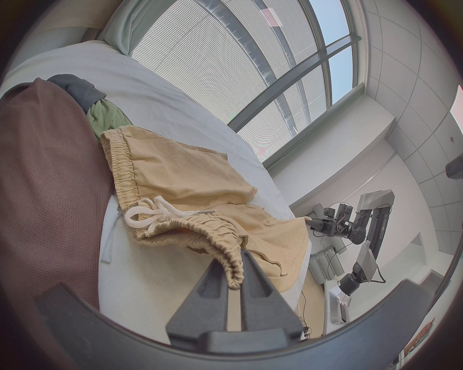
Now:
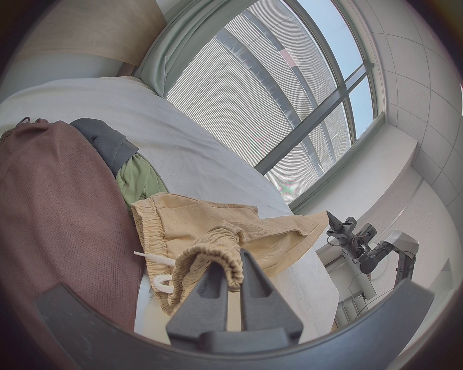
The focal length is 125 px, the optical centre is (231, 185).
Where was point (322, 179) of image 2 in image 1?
[294, 139]
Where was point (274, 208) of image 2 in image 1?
[245, 161]
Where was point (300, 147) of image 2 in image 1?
[274, 106]
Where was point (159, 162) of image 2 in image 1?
[126, 108]
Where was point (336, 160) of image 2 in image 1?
[310, 123]
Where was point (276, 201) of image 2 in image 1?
[248, 155]
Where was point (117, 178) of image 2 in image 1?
[88, 115]
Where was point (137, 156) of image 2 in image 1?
[105, 100]
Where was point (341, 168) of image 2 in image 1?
[315, 130]
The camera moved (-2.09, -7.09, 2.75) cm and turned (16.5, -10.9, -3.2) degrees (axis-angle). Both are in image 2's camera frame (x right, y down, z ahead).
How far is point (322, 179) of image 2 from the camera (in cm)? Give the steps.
Match in image 1: (294, 139)
Lens distortion: too large to triangulate
Depth ≈ 169.1 cm
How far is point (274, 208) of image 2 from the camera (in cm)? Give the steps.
Match in image 1: (245, 161)
Lens distortion: small
Without the rotation = (245, 161) rotated by (-16.5, 10.9, 3.2) degrees = (270, 199)
Shift in y = 199 − 208 = -9 px, too small to triangulate
Depth ≈ 81.5 cm
